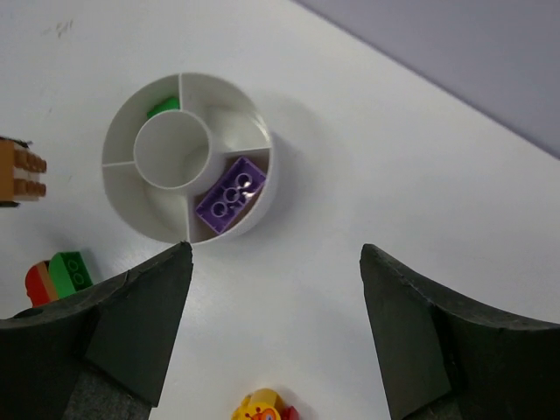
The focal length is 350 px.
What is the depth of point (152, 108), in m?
0.320
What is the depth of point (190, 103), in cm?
30.9
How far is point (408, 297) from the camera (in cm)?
8.9
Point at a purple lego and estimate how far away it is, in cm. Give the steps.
Location: (229, 197)
Edge pixels: (206, 223), (255, 165)
Span in the image = √((255 - 206)² + (223 - 165)²) = 76 px
True span ≈ 6.4 cm
Depth = focal length × true span / span in the image = 350 × 6.4 / 76 = 29.5 cm
